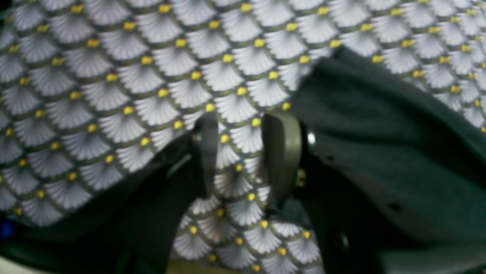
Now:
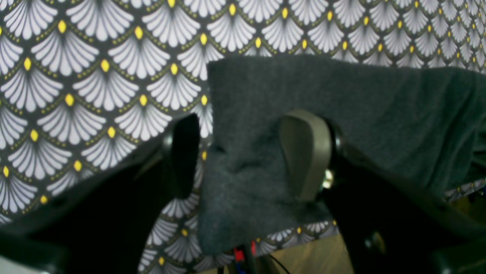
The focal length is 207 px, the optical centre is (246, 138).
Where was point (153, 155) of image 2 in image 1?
on the gripper
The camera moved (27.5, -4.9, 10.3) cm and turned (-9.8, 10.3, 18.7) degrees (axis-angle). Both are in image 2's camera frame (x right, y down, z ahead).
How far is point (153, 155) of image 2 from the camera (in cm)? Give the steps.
In image 1: it moves with the camera, so can't triangulate
Estimated depth ≈ 7.9 cm
